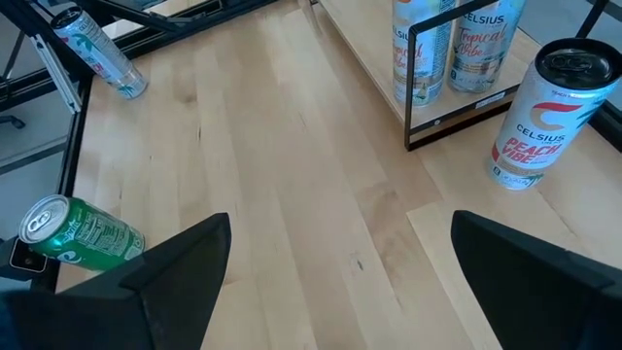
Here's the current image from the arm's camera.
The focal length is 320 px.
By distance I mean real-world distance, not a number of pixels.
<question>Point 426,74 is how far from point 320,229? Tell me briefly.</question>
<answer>Close to 8 in.</answer>
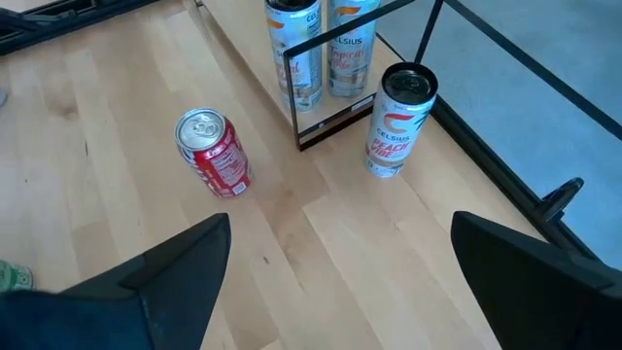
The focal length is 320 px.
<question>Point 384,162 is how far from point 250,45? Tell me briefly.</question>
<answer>Close to 11 in.</answer>
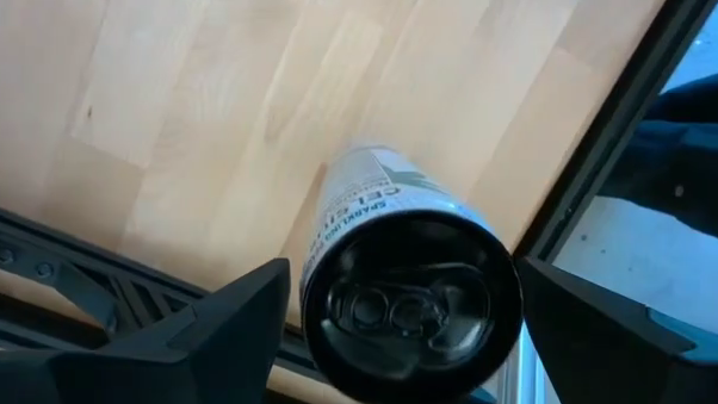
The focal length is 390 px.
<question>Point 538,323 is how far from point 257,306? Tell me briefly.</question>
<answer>Close to 3 in.</answer>
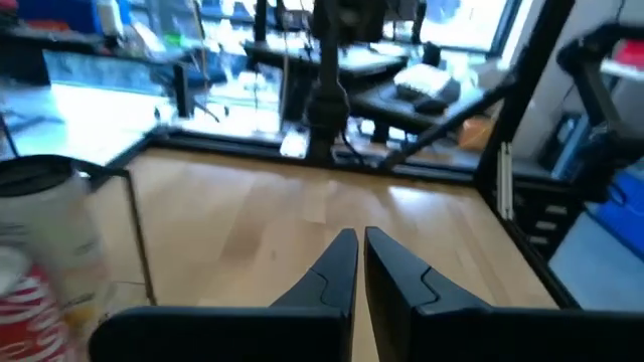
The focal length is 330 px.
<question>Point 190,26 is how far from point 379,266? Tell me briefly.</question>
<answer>Close to 133 in.</answer>
